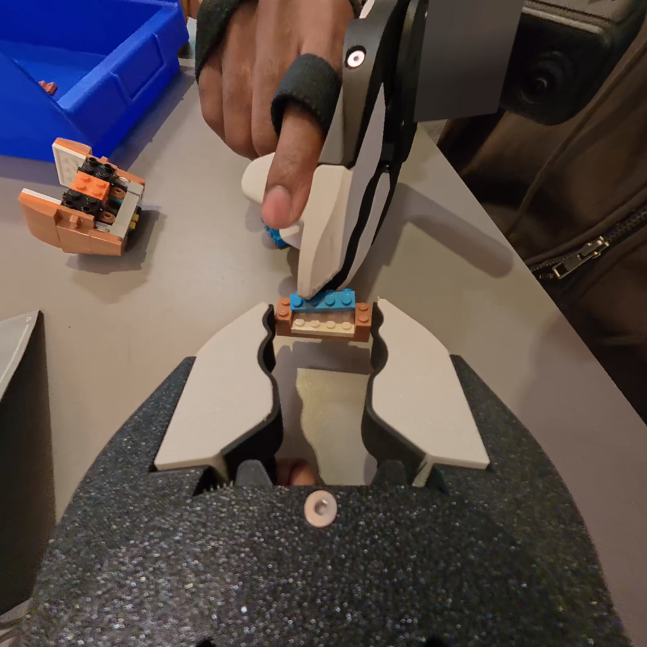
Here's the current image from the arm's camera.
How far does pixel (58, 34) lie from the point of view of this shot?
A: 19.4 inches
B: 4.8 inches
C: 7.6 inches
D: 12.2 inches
D
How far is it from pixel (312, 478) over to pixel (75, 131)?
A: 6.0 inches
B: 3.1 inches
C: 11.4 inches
C
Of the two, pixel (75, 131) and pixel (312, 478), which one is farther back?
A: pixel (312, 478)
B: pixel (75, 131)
B
